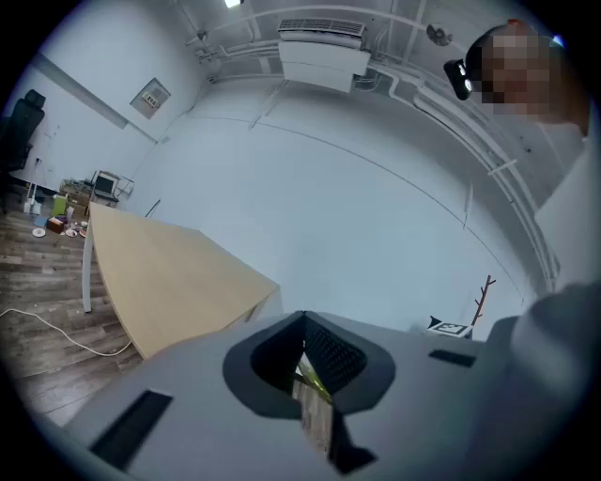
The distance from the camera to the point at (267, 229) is 1.24m.
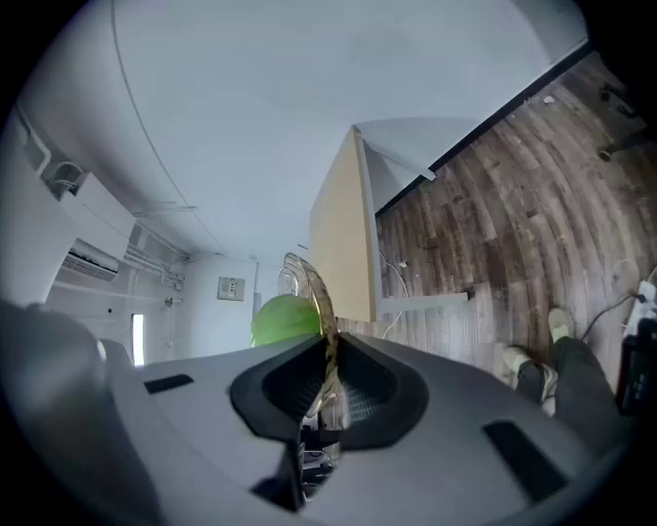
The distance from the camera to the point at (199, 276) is 2.79m.
